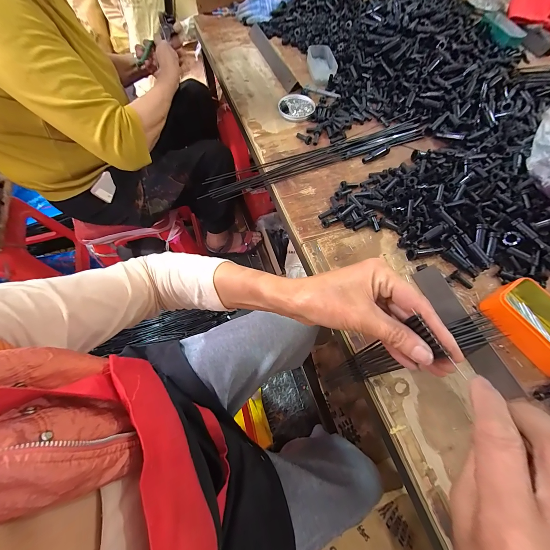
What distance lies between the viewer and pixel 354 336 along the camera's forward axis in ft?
1.312

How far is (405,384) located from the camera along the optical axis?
37.4 centimetres

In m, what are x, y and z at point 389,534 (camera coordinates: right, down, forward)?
(0.316, 0.713, 0.687)

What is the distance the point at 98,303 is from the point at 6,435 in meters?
0.131

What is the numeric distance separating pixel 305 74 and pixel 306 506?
1.011 metres

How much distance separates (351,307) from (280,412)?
936 millimetres

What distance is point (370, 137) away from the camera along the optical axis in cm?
58.3

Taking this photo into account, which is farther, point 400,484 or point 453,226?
point 400,484

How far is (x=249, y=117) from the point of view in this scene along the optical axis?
0.608 m

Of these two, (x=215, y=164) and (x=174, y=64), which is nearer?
(x=174, y=64)

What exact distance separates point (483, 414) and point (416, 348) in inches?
2.19

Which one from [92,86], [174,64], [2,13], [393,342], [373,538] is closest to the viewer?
[393,342]

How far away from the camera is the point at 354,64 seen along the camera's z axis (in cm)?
66.4

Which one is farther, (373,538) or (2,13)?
(373,538)

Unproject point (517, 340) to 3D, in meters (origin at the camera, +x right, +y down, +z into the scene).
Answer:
(0.361, 0.097, 0.371)

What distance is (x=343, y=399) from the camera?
1006 mm

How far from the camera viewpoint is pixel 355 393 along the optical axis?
100.5cm

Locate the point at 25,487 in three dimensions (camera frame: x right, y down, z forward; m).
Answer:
(-0.139, 0.119, 0.139)

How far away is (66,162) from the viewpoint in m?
0.578

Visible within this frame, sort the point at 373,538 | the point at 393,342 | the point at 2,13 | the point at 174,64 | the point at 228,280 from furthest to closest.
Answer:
the point at 373,538 > the point at 174,64 > the point at 2,13 > the point at 228,280 > the point at 393,342

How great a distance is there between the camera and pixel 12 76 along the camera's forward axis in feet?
1.286

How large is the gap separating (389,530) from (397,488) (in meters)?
0.220

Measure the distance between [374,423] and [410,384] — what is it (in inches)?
28.71
